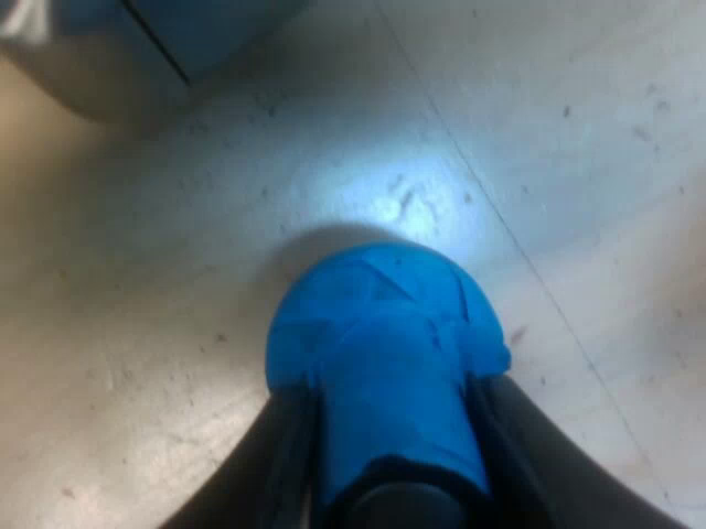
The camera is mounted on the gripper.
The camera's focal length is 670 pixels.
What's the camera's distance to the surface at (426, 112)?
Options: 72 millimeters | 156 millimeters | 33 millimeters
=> 156 millimeters
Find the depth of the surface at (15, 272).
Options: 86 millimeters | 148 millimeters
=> 148 millimeters
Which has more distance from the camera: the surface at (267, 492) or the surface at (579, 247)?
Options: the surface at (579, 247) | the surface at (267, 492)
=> the surface at (579, 247)
